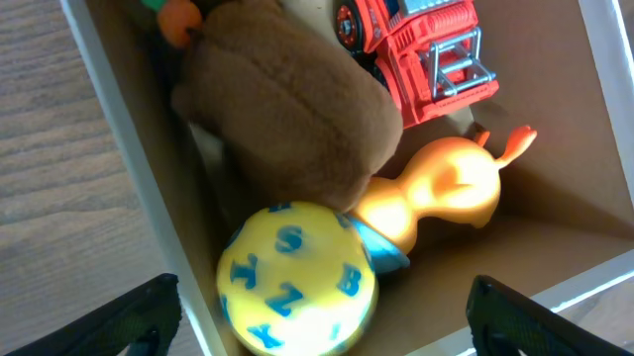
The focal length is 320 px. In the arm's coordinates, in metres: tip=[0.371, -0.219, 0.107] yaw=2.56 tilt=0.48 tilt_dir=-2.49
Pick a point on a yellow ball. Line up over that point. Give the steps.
Yellow ball: pixel (298, 288)
Spot straight below the gripper: (306, 270)
Offset right in the image ≈ -0.003 m
Offset up in the image ≈ -0.006 m
Image right, in the arm's axes = (cos(yaw), sin(yaw)) = (cos(2.56), sin(2.56)) = (-0.836, 0.549)
Image up, in the arm's axes = (-sin(yaw), cos(yaw)) = (-0.549, -0.836)
Move = offset right · image right + offset up · image up = -0.003 · (-0.836, 0.549) + (-0.006) · (-0.549, -0.836) = (0.006, 0.003) m
New position = tip + move = (0.371, -0.219) + (0.006, 0.003) = (0.377, -0.216) m
Length of the move = √(0.006² + 0.003²) = 0.007 m
Lined up to begin with (within 0.02 m)? 0.007 < 0.02, so yes
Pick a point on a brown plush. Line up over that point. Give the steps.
Brown plush: pixel (273, 90)
Spot straight below the gripper: (306, 270)
Offset right in the image ≈ -0.013 m
Offset up in the image ≈ 0.068 m
Image right, in the arm's axes = (cos(yaw), sin(yaw)) = (cos(2.56), sin(2.56)) = (-0.836, 0.549)
Image up, in the arm's axes = (-sin(yaw), cos(yaw)) = (-0.549, -0.836)
Move = offset right · image right + offset up · image up = -0.013 · (-0.836, 0.549) + 0.068 · (-0.549, -0.836) = (-0.026, -0.064) m
New position = tip + move = (0.371, -0.219) + (-0.026, -0.064) = (0.345, -0.283) m
Length of the move = √((-0.026)² + (-0.064)²) = 0.069 m
Lined up to begin with (within 0.02 m)? 0.069 ≥ 0.02, so no
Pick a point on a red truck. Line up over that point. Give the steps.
Red truck: pixel (421, 34)
Spot straight below the gripper: (306, 270)
Offset right in the image ≈ 0.056 m
Offset up in the image ≈ 0.101 m
Image right, in the arm's axes = (cos(yaw), sin(yaw)) = (cos(2.56), sin(2.56)) = (-0.836, 0.549)
Image up, in the arm's axes = (-sin(yaw), cos(yaw)) = (-0.549, -0.836)
Move = offset right · image right + offset up · image up = 0.056 · (-0.836, 0.549) + 0.101 · (-0.549, -0.836) = (-0.102, -0.054) m
New position = tip + move = (0.371, -0.219) + (-0.102, -0.054) = (0.269, -0.273) m
Length of the move = √((-0.102)² + (-0.054)²) = 0.115 m
Lined up to begin with (within 0.02 m)? 0.115 ≥ 0.02, so no
